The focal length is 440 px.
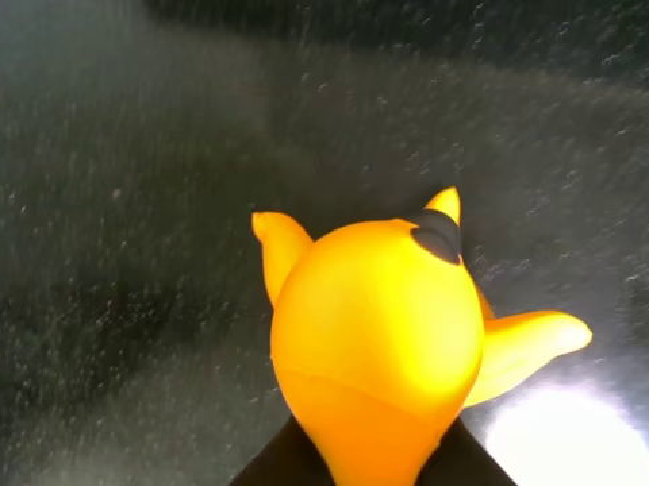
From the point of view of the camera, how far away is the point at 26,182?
243mm

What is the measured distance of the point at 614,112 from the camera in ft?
0.621

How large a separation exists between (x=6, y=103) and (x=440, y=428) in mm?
290

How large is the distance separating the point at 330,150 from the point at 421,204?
0.051 metres

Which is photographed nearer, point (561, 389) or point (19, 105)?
point (561, 389)

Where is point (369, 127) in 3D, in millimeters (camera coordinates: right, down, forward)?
(22, -56, 211)

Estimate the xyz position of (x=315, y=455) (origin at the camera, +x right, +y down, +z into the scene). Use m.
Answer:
(-0.001, 0.033, 0.067)

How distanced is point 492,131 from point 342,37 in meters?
0.088

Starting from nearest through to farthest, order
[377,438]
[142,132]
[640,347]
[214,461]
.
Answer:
1. [377,438]
2. [640,347]
3. [214,461]
4. [142,132]

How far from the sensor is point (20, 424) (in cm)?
22.6

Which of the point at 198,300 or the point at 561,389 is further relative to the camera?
the point at 198,300

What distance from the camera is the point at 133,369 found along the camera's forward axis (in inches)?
8.59

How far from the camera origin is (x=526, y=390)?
0.602ft

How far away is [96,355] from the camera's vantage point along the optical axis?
22.3 cm

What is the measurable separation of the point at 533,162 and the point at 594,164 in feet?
0.085

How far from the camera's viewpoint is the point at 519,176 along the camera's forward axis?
194 mm

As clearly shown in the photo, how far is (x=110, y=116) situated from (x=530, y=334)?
0.229 metres

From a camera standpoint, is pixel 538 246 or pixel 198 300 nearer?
pixel 538 246

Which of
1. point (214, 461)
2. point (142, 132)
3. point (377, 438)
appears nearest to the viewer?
point (377, 438)

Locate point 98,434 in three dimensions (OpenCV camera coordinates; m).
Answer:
(-0.110, 0.093, 0.218)

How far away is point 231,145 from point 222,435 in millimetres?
141

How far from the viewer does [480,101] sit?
0.202 metres

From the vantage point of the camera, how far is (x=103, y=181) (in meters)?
0.234
